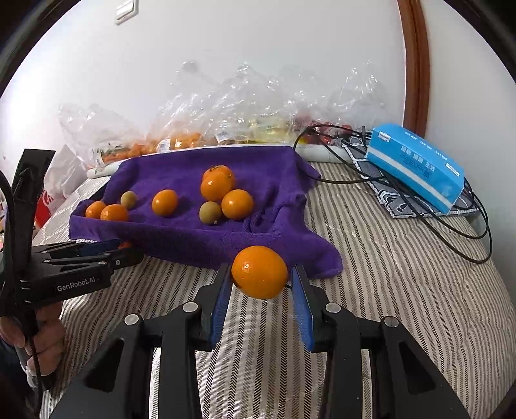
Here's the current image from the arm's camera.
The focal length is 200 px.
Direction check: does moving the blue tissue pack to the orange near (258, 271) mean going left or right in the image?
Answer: left
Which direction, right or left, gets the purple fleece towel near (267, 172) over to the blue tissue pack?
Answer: right
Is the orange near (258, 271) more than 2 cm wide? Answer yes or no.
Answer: yes
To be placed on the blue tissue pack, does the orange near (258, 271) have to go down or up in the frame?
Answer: up
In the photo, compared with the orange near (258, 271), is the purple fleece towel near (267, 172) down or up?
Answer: up
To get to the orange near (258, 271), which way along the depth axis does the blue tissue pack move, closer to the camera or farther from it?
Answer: closer
